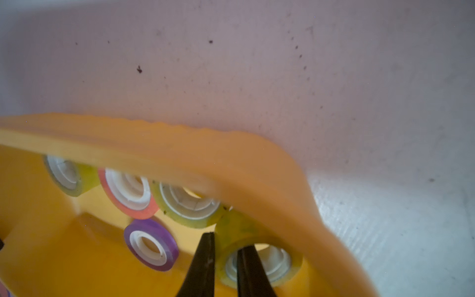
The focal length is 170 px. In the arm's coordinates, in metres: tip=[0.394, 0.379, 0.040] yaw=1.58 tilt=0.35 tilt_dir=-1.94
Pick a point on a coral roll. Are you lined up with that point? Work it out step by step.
Coral roll: at (128, 195)
Going straight down, the gripper lands at: (232, 243)
Offset right in the picture ≈ -0.086 m
Offset up in the picture ≈ 0.005 m
Picture right, in the arm's axes = (cos(yaw), sin(yaw)) = (cos(1.58), sin(1.58)) = (-0.009, 1.000)
Picture up, in the arm's axes = (-sin(yaw), cos(yaw)) = (-1.000, -0.009)
Move = offset right · picture right + offset up · picture up = -0.086 · (-0.009, 1.000) + 0.005 · (-1.000, -0.009) = (-0.004, -0.086) m
Goal = tip + move = (0.394, 0.379) + (-0.004, -0.086) = (0.390, 0.293) m
Distance to move = √((-0.004)² + (-0.086)²) = 0.086 m
Lined up (within 0.02 m)? 0.086 ≥ 0.02, so no
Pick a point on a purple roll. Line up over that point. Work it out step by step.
Purple roll: at (151, 244)
Going straight down, the gripper lands at: (232, 243)
Offset right in the picture ≈ -0.091 m
Offset up in the picture ≈ -0.057 m
Picture right, in the arm's axes = (cos(yaw), sin(yaw)) = (cos(1.58), sin(1.58)) = (-0.009, 1.000)
Picture up, in the arm's axes = (-sin(yaw), cos(yaw)) = (-1.000, -0.009)
Move = offset right · picture right + offset up · picture up = -0.091 · (-0.009, 1.000) + (-0.057) · (-1.000, -0.009) = (0.058, -0.090) m
Goal = tip + move = (0.394, 0.379) + (0.058, -0.090) = (0.452, 0.289) m
Distance to move = √(0.058² + (-0.090)²) = 0.107 m
Lined up before moving (within 0.02 m)? 0.107 ≥ 0.02, so no
